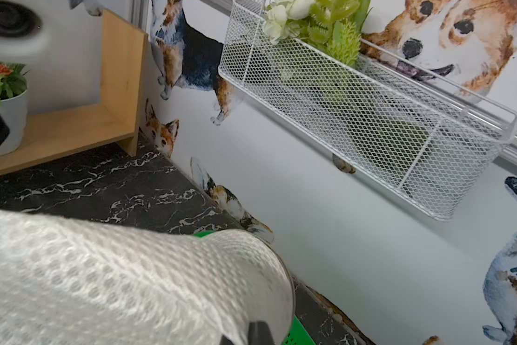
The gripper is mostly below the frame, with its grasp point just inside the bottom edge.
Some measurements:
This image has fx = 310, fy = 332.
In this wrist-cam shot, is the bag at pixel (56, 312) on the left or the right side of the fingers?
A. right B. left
B. left
